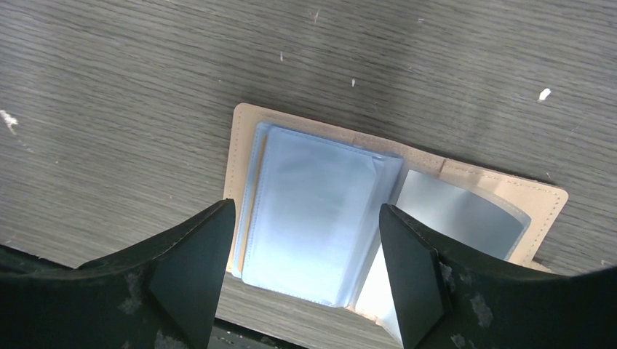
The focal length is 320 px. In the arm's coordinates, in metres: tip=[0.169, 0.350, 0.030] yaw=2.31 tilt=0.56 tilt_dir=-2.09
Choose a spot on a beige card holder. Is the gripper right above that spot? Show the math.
Beige card holder: at (538, 198)
Going straight down, the gripper lands at: (308, 201)
Gap right in the picture ≈ 0.108 m
Gap up in the picture ≈ 0.007 m
Picture right, in the arm's axes = (cos(yaw), sin(yaw)) = (cos(2.31), sin(2.31)) = (-0.674, 0.739)
Picture up, in the arm's axes = (-sin(yaw), cos(yaw)) = (-0.739, -0.674)
Move = gap right * picture right + gap up * picture up = 0.108 * (-0.674, 0.739) + 0.007 * (-0.739, -0.674) = (-0.078, 0.075) m
Target = tip + move = (0.169, 0.350) + (-0.078, 0.075) = (0.091, 0.425) m
Length of the move = sqrt((-0.078)^2 + 0.075^2) = 0.108 m
Lined up (within 0.02 m)? 0.108 >= 0.02, so no
